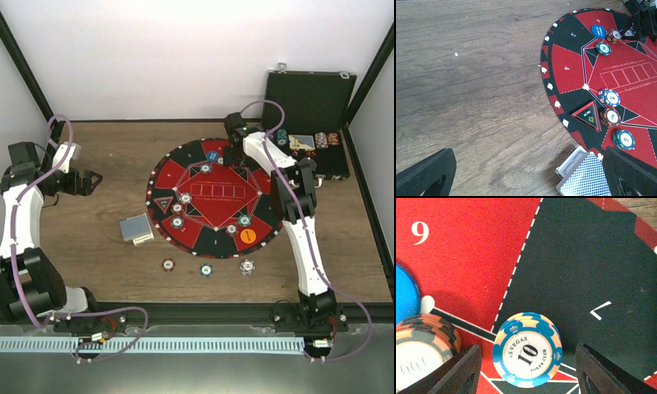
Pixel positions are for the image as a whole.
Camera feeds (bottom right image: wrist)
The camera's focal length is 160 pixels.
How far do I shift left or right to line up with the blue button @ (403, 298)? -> Left by 7.2 cm.
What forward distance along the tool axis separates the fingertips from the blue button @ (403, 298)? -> 0.9 cm.
